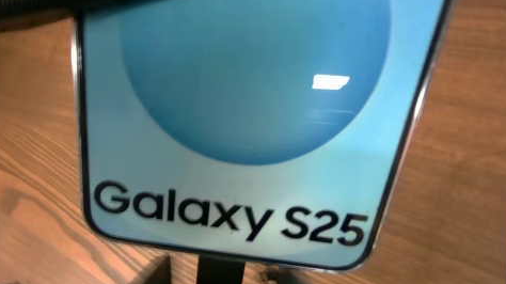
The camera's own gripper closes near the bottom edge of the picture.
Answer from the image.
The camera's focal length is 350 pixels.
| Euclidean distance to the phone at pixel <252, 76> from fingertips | 56 millimetres |
